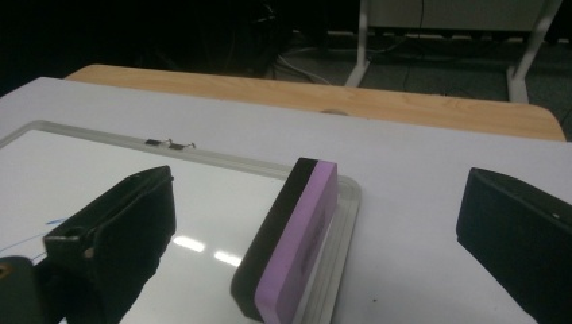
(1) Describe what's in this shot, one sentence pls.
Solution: A purple and black eraser stands on the edge of a grey-framed whiteboard lying on a white-topped table, with two dark gripper fingers on either side of the view.
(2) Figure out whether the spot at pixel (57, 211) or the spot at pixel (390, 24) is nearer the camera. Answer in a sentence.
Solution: The nearer to the camera, of the spot at pixel (390, 24) and the spot at pixel (57, 211), is the spot at pixel (57, 211).
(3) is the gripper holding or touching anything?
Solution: No, nothing
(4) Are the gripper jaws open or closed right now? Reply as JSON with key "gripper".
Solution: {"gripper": "open"}
